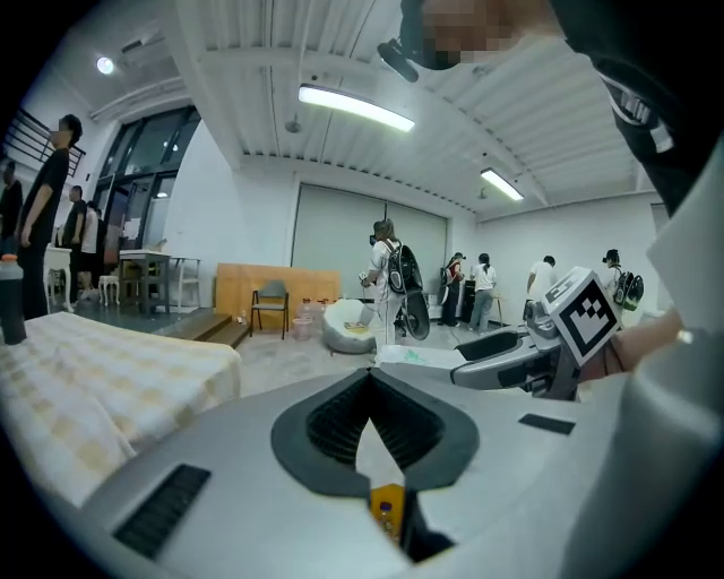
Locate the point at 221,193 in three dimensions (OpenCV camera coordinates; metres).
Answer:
(-2.377, -1.474, 2.150)

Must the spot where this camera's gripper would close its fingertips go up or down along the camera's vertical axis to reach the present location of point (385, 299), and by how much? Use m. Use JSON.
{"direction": "down", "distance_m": 0.099}

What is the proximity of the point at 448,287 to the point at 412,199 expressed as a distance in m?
2.05

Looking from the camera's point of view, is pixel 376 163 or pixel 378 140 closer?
pixel 378 140

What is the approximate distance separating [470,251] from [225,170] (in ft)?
18.18

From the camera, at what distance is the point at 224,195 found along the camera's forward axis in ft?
7.13

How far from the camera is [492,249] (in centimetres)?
364.8

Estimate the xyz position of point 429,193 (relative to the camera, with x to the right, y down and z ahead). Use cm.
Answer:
(144.0, -197.9, 343.0)

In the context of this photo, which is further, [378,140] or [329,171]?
[329,171]

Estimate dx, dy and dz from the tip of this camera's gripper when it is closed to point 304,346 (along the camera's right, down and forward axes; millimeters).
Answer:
(-742, 736, 1856)

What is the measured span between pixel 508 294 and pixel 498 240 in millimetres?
1340

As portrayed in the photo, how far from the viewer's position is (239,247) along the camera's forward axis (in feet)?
7.71

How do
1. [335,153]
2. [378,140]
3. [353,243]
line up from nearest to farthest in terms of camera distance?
[378,140]
[335,153]
[353,243]

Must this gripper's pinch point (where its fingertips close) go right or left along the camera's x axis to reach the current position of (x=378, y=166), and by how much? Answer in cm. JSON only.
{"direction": "right", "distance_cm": 23.5}

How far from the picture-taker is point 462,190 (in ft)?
9.89

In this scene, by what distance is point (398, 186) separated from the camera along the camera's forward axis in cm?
318.0

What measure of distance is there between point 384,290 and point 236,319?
2.29m

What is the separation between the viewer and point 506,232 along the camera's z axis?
10.862 ft

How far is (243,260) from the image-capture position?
2390mm

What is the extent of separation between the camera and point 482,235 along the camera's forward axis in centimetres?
390.7

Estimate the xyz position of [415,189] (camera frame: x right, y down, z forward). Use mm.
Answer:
(1094, -2000, 3321)

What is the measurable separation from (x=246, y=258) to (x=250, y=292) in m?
0.56

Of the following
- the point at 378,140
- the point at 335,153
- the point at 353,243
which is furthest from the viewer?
the point at 353,243

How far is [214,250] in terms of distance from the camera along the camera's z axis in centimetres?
218.8

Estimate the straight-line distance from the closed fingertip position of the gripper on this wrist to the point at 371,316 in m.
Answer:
2.32

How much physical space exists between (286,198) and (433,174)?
2.62 metres

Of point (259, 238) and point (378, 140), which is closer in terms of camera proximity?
point (378, 140)
